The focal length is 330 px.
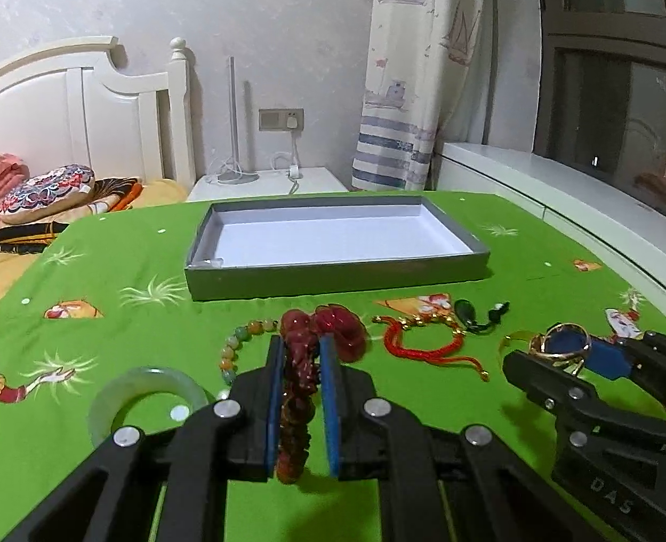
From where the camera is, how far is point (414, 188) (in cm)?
84.5

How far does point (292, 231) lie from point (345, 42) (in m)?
1.079

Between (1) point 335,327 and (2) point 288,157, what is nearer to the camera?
(1) point 335,327

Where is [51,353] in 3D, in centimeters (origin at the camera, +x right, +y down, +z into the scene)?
(-22.7, 7.0, 18.9)

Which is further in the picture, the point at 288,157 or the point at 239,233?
the point at 288,157

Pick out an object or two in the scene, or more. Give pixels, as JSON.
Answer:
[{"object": "dark red bead bracelet", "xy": [298, 394]}, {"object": "pale jade bangle", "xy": [143, 388]}]

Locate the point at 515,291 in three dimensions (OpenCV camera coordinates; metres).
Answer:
(0.192, 0.022, 0.306)

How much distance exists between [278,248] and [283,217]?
7.5cm

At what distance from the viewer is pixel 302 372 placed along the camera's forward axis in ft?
0.369

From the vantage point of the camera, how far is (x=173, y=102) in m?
0.981

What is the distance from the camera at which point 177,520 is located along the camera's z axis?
0.038 metres

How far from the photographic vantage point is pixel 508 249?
0.392 m

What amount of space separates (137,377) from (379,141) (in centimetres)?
97.2

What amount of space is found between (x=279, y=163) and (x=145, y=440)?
51.02 inches

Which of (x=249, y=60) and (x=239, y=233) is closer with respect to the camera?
(x=239, y=233)

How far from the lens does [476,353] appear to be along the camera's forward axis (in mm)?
233

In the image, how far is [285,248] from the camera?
0.358m

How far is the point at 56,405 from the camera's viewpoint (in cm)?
15.2
